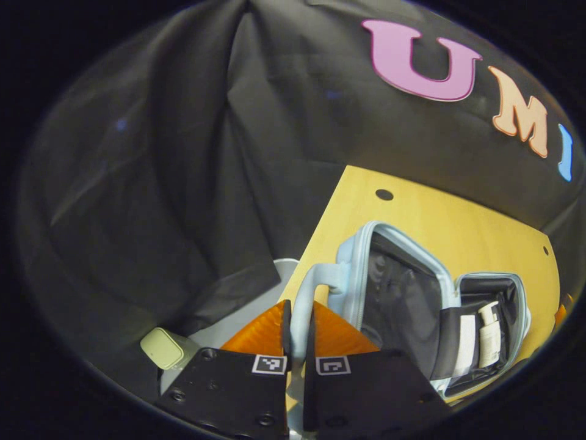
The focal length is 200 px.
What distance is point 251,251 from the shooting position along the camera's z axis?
2.710ft

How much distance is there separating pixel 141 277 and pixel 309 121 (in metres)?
0.74

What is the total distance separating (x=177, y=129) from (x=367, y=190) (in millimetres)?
563

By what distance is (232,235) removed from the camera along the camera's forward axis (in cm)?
72.7

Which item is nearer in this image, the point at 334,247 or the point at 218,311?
the point at 334,247

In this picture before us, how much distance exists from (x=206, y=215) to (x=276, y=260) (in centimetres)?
54.4

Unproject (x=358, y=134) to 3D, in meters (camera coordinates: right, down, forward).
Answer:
(0.190, -0.290, 0.509)

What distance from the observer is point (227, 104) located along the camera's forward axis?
47.5 centimetres

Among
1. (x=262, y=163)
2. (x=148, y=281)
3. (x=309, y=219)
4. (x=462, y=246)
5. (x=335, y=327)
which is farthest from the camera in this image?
(x=309, y=219)

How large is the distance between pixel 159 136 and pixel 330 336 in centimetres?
54.2

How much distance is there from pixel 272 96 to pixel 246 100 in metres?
0.08

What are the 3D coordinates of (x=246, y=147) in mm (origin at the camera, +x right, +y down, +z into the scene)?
(-156, -275, 602)

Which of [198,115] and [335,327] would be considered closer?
[335,327]

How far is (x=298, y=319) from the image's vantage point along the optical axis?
0.11 meters

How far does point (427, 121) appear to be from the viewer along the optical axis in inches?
14.68

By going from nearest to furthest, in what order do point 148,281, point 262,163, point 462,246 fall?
point 462,246
point 148,281
point 262,163

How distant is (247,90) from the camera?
0.45 meters

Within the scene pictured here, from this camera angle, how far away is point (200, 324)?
712 millimetres

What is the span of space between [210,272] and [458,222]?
890 millimetres

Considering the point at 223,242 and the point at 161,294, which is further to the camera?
the point at 223,242

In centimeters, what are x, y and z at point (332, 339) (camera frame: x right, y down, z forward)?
(2.0, 7.1, 8.3)

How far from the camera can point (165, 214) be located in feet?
1.55

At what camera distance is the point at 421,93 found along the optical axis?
315 mm
